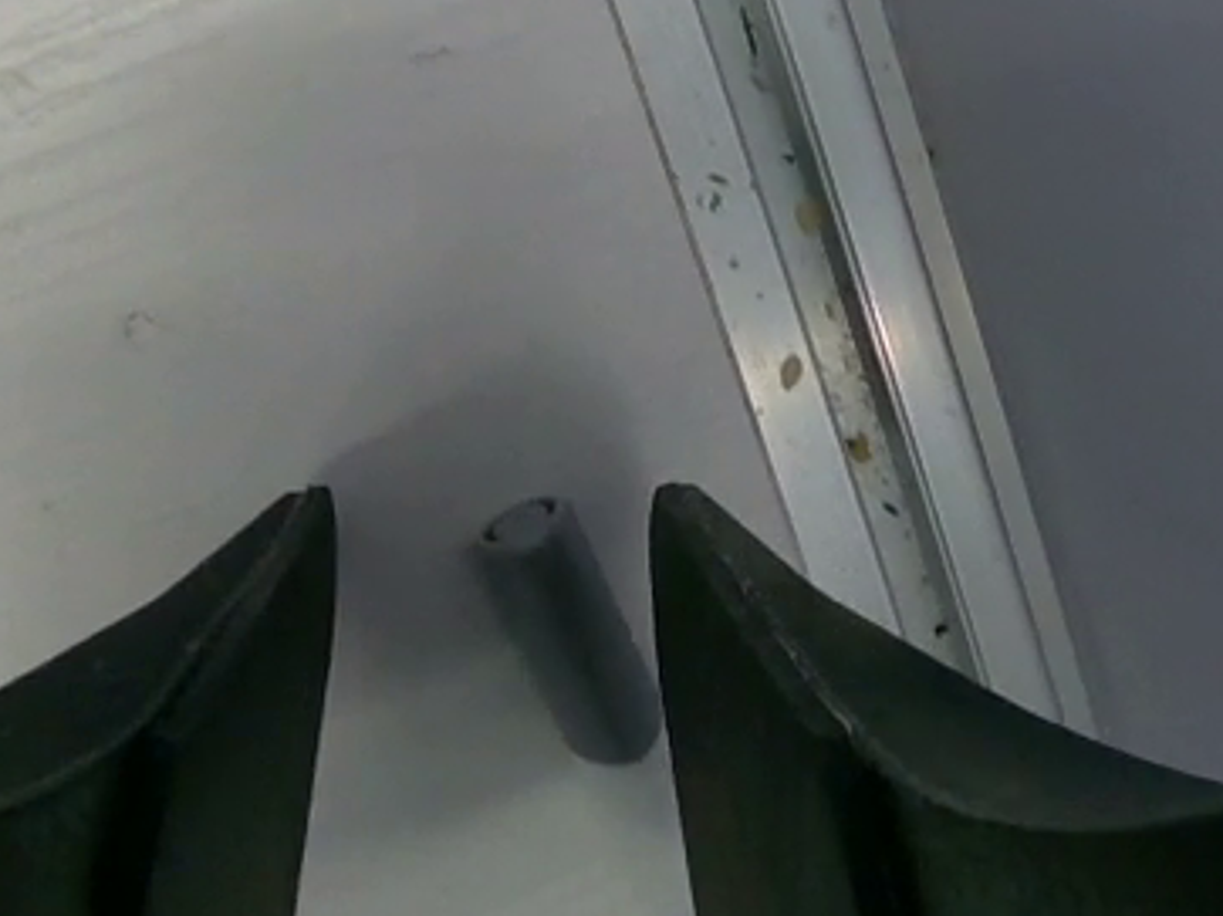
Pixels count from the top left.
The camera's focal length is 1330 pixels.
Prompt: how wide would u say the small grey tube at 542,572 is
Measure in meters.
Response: 0.012 m

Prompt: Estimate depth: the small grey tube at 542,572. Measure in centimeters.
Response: 15.4 cm

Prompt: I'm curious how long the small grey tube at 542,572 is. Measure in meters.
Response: 0.035 m

